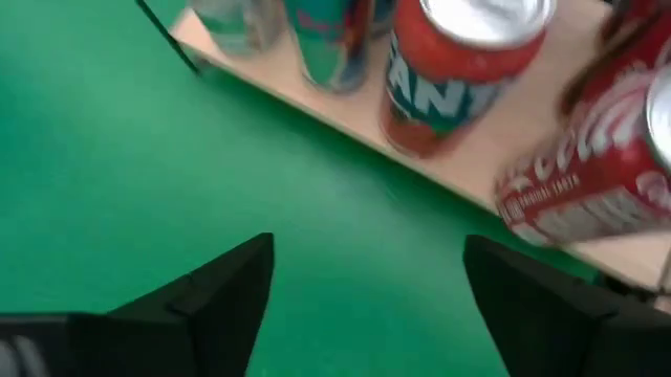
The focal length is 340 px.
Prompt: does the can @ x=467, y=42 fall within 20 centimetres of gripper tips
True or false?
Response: True

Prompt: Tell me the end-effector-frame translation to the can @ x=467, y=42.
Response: 3.8 centimetres to the right, 6.3 centimetres up, 4.5 centimetres forward

